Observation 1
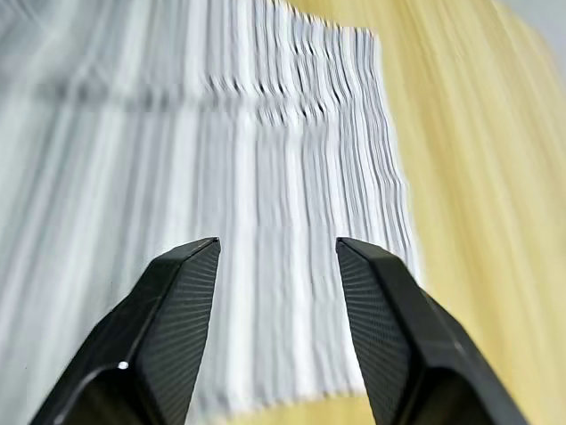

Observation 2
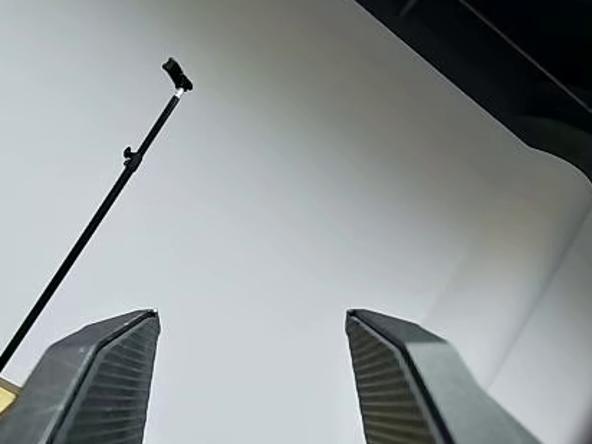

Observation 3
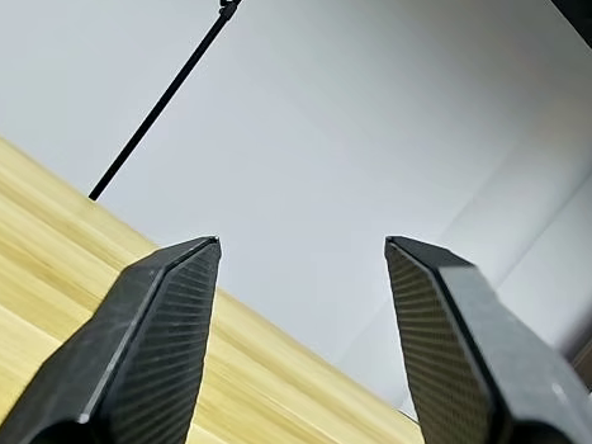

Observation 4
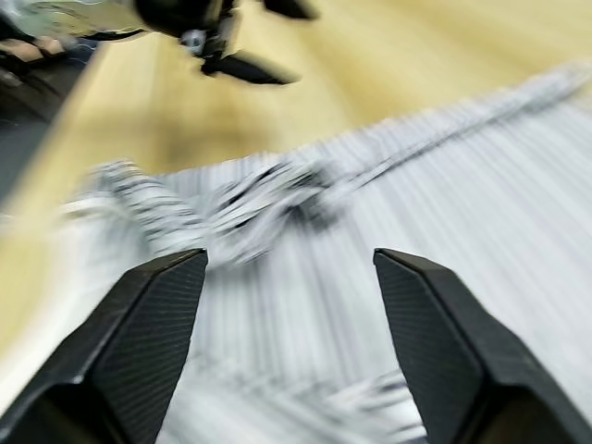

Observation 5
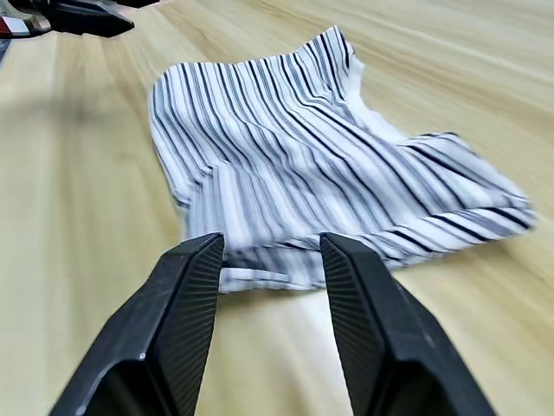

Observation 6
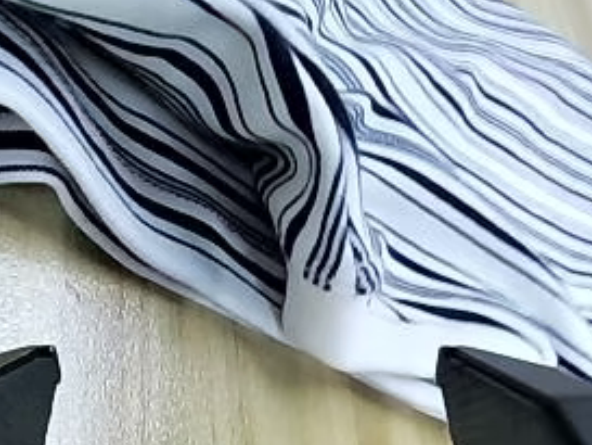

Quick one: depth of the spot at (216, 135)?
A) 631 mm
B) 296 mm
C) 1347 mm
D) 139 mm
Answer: D
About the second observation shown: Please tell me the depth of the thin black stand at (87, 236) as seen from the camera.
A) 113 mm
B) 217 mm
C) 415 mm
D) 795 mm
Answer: D
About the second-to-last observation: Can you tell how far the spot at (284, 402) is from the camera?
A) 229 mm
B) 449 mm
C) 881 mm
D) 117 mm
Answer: D
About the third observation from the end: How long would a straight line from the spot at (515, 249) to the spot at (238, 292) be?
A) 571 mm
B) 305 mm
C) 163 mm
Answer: C
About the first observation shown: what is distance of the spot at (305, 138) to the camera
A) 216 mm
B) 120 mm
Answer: A
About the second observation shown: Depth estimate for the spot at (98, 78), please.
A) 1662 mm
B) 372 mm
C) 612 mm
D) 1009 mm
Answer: A
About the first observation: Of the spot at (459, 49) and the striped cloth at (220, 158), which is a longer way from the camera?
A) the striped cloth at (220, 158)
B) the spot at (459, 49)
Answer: B
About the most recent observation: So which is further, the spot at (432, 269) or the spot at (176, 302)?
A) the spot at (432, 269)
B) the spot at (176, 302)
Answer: A
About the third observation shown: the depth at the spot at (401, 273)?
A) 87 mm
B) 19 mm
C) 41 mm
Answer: A
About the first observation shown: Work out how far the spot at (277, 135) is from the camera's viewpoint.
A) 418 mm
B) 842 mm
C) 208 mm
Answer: C
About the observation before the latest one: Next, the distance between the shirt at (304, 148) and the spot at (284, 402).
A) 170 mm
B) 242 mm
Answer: A
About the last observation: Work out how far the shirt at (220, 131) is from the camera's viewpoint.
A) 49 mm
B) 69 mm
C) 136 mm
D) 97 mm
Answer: C
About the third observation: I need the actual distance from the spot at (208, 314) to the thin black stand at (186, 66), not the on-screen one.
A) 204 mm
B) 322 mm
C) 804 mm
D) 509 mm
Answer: C
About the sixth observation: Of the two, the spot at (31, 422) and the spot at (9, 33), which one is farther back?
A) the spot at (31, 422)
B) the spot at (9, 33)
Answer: B
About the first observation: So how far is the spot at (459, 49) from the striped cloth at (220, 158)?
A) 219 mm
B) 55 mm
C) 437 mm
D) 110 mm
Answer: C
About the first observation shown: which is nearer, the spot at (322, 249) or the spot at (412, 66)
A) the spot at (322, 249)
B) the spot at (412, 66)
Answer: A
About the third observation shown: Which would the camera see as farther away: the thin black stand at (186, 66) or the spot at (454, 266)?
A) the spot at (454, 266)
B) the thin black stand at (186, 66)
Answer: B
